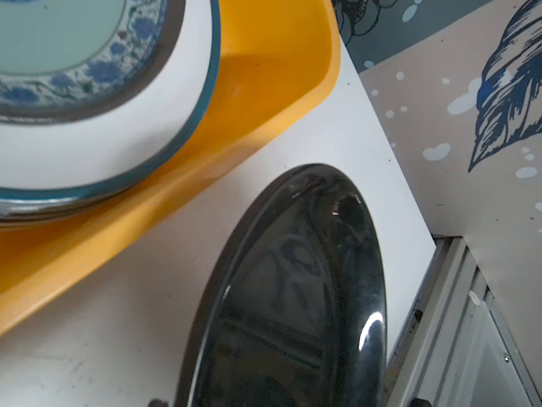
the spot at pixel (463, 167) camera depth (centimetres)	46.7
point-to-point distance the spot at pixel (138, 358)–the spot at pixel (441, 252) (centimetres)	41.4
the spot at pixel (341, 271) z distance from camera (centimetres)	17.7
relative depth the spot at pixel (481, 103) wrt the spot at pixel (135, 5) (centimetres)	28.2
distance from the spot at pixel (481, 103) to the spot at pixel (341, 271) (centimetres)	32.3
the spot at pixel (427, 352) depth value (centimetres)	39.4
farther one between the spot at pixel (138, 358) and the spot at pixel (441, 252)	spot at pixel (441, 252)
